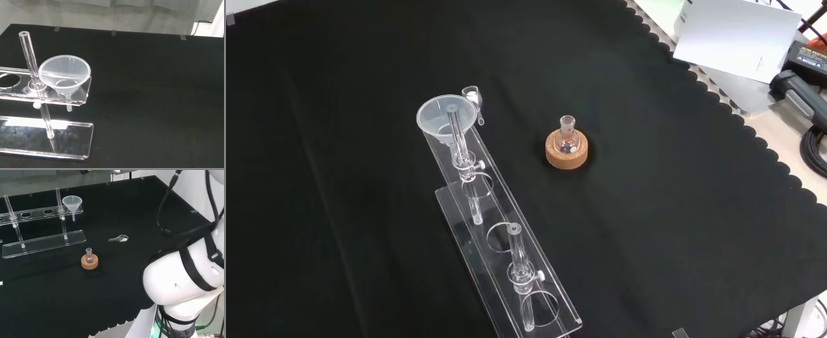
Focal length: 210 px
**From where the camera sits, does point x=146, y=36 lie nearer than the funnel near x=65, y=74?
(A) No
(B) Yes**
A

**Let me know the depth of point x=17, y=69.
(A) 77.1 centimeters
(B) 26.3 centimeters
(C) 15.3 centimeters
(D) 45.0 centimeters**
D

**Is it the case that point x=203, y=130 is closer to the camera than the rods near x=28, y=52?
(A) No
(B) Yes**
A

**Ranking point x=133, y=48 and point x=136, y=154 by distance from the camera, which comes out farther?
(A) point x=136, y=154
(B) point x=133, y=48**
B

**Give me the direct distance from the rods near x=28, y=52 to the funnel near x=65, y=74.
(A) 7.6 centimeters
(B) 4.3 centimeters**
A

**distance from camera to point x=110, y=140?
(A) 25.3 centimeters
(B) 12.2 centimeters
(C) 52.4 centimeters
(D) 108.4 centimeters**
C

